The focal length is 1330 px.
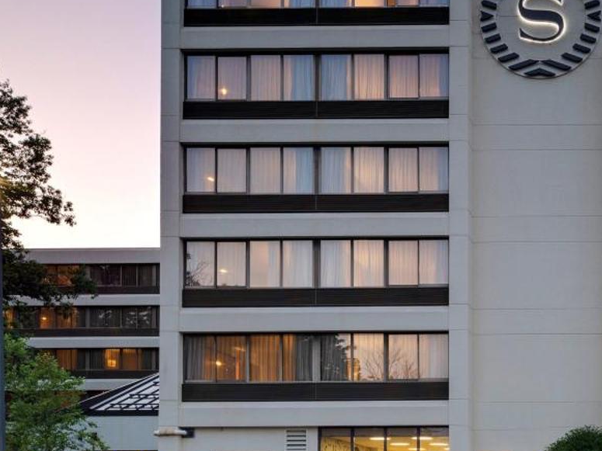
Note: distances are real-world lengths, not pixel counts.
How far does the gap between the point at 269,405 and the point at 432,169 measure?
8.91 metres

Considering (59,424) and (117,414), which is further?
(117,414)

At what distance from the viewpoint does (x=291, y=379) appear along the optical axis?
41.5 meters

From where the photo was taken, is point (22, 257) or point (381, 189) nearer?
point (381, 189)

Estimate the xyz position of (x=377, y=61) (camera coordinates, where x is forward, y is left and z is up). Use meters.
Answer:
(41.97, -2.43, 5.19)

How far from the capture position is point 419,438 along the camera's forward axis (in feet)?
135

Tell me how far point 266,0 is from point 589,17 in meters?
10.2

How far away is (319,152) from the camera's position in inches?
1650

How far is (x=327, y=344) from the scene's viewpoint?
41.6m

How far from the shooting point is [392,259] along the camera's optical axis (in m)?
41.6

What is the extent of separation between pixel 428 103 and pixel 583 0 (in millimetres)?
5948

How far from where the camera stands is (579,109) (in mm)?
42040

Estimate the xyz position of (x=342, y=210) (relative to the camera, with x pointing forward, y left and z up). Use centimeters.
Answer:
(4166, -128, 47)

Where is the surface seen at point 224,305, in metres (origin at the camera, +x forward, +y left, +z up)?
(41.77, 2.42, -2.50)

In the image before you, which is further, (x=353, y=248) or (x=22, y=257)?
(x=22, y=257)

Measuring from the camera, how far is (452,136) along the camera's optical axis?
136 feet

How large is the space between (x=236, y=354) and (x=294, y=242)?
155 inches

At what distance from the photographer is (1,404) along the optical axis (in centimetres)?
3627

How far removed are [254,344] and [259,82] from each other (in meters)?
8.26

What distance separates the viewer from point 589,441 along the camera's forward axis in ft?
126

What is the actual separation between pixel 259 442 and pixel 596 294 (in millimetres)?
11451
